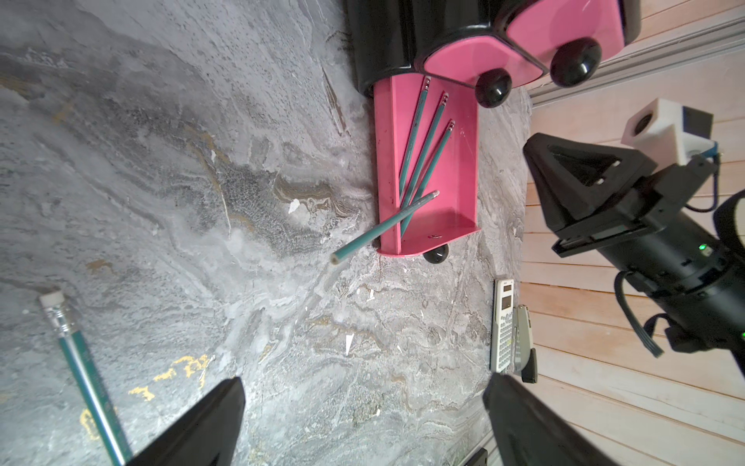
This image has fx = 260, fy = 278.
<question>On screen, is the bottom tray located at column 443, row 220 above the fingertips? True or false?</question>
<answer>true</answer>
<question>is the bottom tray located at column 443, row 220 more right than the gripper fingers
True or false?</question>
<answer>true</answer>
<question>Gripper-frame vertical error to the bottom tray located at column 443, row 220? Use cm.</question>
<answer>4.5 cm down</answer>
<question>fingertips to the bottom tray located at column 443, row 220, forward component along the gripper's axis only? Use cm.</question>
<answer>24.5 cm</answer>
